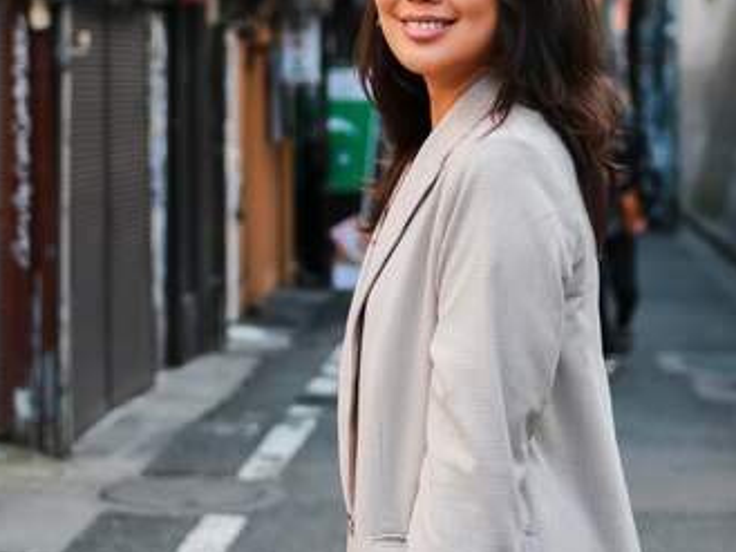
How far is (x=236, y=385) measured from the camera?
46.4 ft

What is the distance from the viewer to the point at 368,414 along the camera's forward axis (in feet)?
9.47

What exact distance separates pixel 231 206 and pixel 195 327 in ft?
7.42

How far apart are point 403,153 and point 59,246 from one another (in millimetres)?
7758

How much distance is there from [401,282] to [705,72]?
34.4 meters

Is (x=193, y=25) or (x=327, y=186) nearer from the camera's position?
(x=193, y=25)

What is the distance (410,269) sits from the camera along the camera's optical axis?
112 inches

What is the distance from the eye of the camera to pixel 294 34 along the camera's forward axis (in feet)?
67.2

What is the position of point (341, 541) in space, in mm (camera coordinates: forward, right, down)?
(8921, -105, 1045)

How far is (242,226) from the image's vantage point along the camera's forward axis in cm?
1817

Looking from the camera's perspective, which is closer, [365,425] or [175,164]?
[365,425]

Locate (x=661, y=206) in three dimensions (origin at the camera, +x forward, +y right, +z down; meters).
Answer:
(33.11, 4.30, -1.02)

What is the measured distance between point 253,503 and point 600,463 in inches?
275

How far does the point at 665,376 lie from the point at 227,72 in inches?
166

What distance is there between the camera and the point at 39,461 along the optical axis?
35.0 ft

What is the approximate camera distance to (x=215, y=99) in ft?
53.6

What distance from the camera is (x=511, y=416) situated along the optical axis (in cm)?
276

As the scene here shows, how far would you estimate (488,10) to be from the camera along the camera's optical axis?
2.94 metres

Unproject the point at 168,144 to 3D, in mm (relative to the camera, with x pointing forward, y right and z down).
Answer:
(15021, -1313, -872)

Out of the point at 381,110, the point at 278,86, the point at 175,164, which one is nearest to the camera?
the point at 381,110

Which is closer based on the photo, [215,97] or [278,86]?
[215,97]

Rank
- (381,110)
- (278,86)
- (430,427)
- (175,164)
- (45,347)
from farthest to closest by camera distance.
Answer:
(278,86), (175,164), (45,347), (381,110), (430,427)

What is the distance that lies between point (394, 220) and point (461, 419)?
0.31 meters
